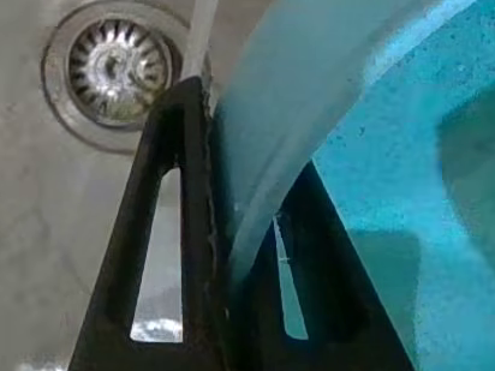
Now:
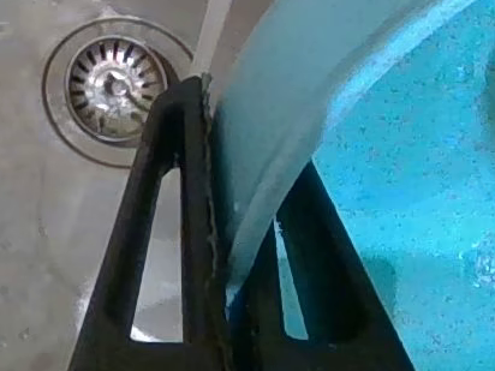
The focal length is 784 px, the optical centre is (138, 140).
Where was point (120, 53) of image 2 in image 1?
[121, 33]
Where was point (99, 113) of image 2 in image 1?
[101, 96]
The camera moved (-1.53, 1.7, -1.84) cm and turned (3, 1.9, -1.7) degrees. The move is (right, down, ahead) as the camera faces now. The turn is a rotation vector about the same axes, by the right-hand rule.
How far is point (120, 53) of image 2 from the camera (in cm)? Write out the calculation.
In image 1: (121, 33)
Lens distortion: small
With the camera's turn undone = (121, 33) rotated by (-3, -1.9, 1.7) degrees = (98, 74)
Shift in x = 98 - 120 = -22 px
Pixels from centre = 98 - 138 = -40 px
Depth = (focal length * move right - pixels from centre * move ahead) / shift = (784 * (-1.53) - (-40) * (-1.84)) / (-22) = (-1199.52 - 73.6) / (-22) = -1273.12 / (-22) = 57.9 cm
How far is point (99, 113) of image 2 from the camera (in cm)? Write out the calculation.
In image 1: (101, 96)
Lens distortion: small
With the camera's turn undone = (101, 96) rotated by (-3, -1.9, 1.7) degrees = (76, 136)
Shift in x = 76 - 99 = -23 px
Pixels from centre = 76 - 138 = -62 px
Depth = (focal length * move right - pixels from centre * move ahead) / shift = (784 * (-1.53) - (-62) * (-1.84)) / (-23) = (-1199.52 - 114.08) / (-23) = -1313.6 / (-23) = 57.1 cm
